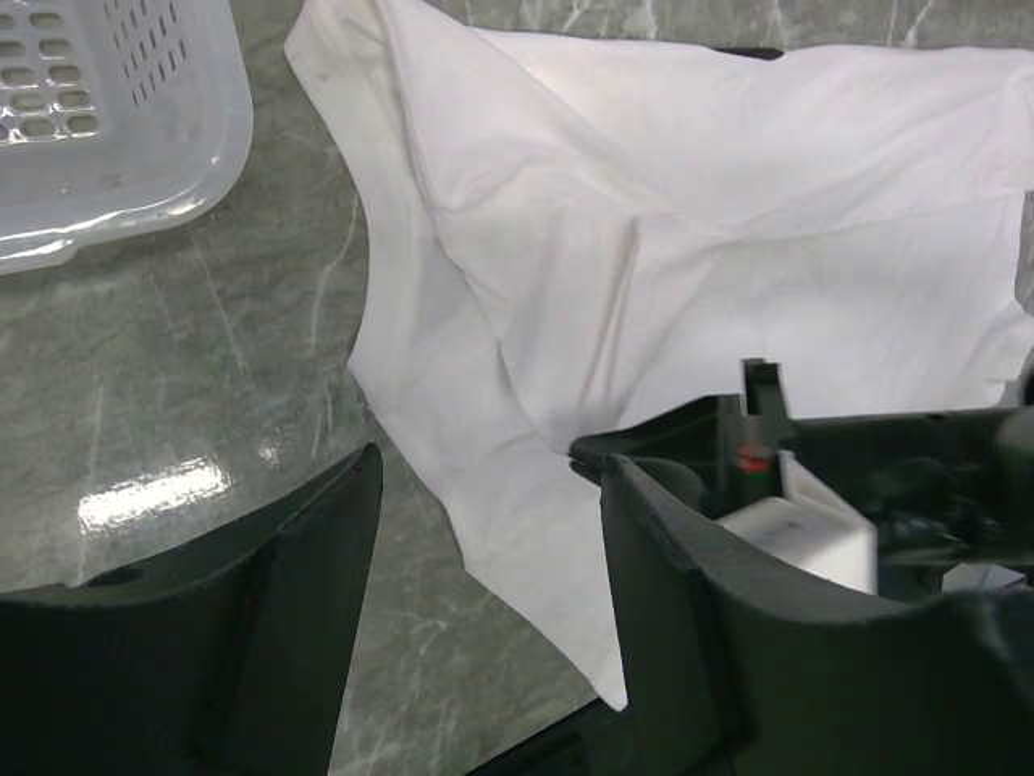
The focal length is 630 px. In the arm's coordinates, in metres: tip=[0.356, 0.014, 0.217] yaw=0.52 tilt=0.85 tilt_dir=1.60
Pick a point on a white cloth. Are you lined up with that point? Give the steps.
White cloth: at (608, 222)
Spot straight below the gripper: (320, 368)
Gap right in the picture ≈ 0.179 m
Gap up in the picture ≈ 0.084 m
Picture right, in the arm's axes = (cos(yaw), sin(yaw)) = (cos(0.52), sin(0.52)) = (0.868, 0.497)
Picture up, in the arm's axes = (-sin(yaw), cos(yaw)) = (-0.497, 0.868)
Move = gap right × picture right + gap up × picture up = 0.179 × (0.868, 0.497) + 0.084 × (-0.497, 0.868) = (0.114, 0.162) m
New position = tip + move = (0.356, 0.014) + (0.114, 0.162) = (0.470, 0.176) m
Distance to move = √(0.114² + 0.162²) = 0.198 m
Lined up (within 0.02 m)? 0.198 ≥ 0.02, so no
